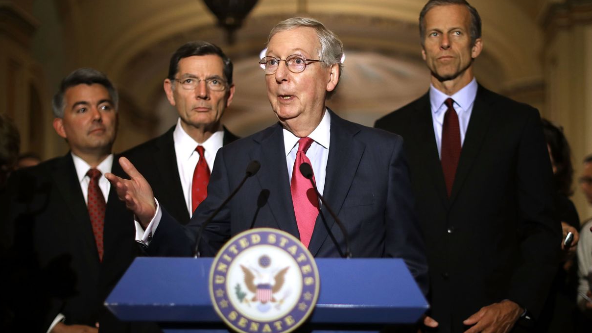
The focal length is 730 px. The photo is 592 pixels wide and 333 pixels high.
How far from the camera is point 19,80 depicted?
7.97 m

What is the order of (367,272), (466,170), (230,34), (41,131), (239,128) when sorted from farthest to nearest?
(239,128) > (41,131) > (230,34) > (466,170) > (367,272)

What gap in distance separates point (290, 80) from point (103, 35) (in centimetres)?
1044

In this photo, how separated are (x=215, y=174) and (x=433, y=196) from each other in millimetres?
865

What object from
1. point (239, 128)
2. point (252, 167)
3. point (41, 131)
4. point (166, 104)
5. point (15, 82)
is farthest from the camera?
point (239, 128)

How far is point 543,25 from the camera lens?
954 cm

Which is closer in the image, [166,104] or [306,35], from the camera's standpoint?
[306,35]

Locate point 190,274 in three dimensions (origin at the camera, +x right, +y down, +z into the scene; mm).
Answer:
(-230, 235, 1590)

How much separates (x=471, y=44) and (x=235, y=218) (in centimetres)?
126

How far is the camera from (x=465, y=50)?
2805 millimetres

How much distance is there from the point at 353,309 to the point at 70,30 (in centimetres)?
1070

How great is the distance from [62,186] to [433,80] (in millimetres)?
1650

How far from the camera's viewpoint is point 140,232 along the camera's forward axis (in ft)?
6.63

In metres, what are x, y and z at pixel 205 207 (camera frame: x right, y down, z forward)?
(-0.27, 0.12, 2.17)

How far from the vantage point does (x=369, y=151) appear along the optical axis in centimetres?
221

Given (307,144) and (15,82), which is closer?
(307,144)

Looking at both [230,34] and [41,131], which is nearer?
[230,34]

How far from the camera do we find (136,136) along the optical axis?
14327 millimetres

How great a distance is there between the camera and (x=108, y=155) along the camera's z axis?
133 inches

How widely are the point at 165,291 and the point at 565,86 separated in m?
7.75

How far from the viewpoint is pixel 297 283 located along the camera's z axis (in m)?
1.50

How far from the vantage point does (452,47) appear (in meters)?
2.79

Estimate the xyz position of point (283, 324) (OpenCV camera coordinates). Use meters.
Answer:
(-0.02, 0.32, 1.49)
